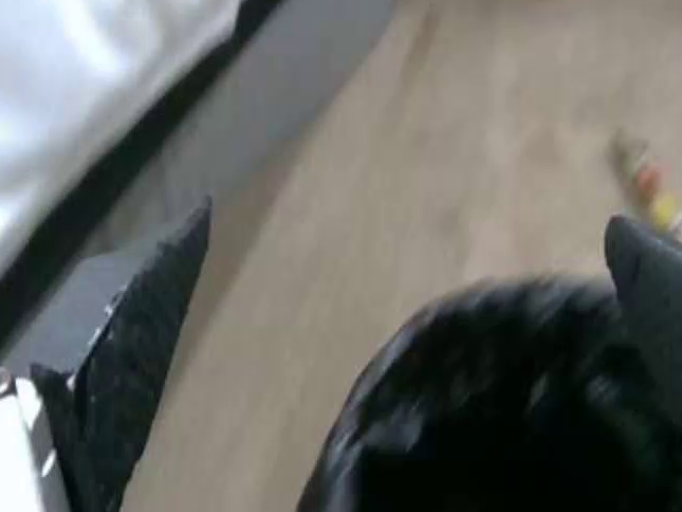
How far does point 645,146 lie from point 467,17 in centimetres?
51.9

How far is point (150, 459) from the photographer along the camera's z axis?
1.930 ft

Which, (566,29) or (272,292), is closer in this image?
(272,292)

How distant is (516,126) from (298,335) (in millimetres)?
566

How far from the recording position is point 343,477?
0.848 feet

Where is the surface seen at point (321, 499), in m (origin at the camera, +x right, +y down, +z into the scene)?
(-0.009, 0.088, 0.254)

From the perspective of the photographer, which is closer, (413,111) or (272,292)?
(272,292)

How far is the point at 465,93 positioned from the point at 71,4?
0.834 meters

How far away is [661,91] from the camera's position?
3.544 ft

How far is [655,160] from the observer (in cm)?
93.3

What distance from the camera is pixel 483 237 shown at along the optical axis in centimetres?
80.4

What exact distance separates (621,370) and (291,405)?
387mm

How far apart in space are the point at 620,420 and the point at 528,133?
700 millimetres

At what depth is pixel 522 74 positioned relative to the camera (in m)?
1.114

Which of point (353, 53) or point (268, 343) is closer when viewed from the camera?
point (268, 343)

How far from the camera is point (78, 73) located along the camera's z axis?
0.390m

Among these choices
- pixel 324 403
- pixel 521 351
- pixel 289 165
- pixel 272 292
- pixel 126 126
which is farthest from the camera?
pixel 289 165

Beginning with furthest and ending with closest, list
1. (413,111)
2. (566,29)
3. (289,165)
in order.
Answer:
(566,29) > (413,111) > (289,165)

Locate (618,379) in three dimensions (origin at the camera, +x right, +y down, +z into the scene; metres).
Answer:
(0.189, 0.063, 0.344)

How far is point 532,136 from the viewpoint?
969 millimetres

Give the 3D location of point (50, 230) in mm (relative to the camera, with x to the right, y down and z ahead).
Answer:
(-243, -17, 443)

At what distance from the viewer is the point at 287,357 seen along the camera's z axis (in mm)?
670

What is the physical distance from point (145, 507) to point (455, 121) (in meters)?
0.730
